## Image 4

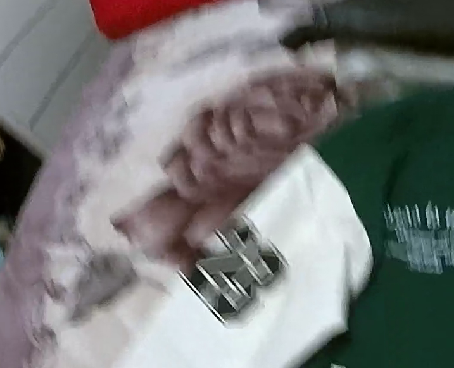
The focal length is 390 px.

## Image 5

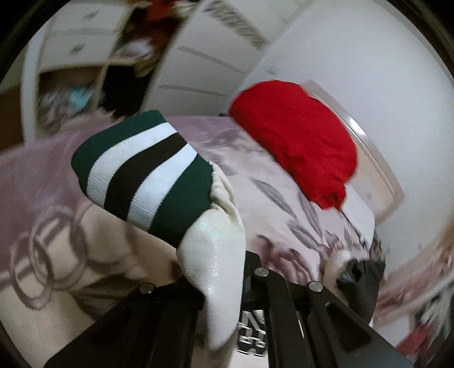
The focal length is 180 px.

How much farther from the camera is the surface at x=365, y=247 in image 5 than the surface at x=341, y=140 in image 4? 46.7cm.
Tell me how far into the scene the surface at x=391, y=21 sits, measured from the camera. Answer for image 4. Roughly 39.9cm.
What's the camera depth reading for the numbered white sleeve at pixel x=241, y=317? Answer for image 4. Roughly 40.8cm.
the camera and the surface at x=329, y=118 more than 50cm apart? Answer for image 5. Yes.
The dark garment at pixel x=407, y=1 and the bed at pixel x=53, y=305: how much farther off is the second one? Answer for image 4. Roughly 19.4cm.
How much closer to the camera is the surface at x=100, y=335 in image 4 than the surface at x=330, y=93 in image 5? 64.5cm.
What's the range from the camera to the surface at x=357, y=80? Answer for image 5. Roughly 94.9cm.
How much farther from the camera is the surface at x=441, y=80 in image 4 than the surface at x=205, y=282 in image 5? 36.6cm.
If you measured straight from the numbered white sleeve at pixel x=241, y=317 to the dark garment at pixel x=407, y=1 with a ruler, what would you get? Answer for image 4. Roughly 42.5cm.
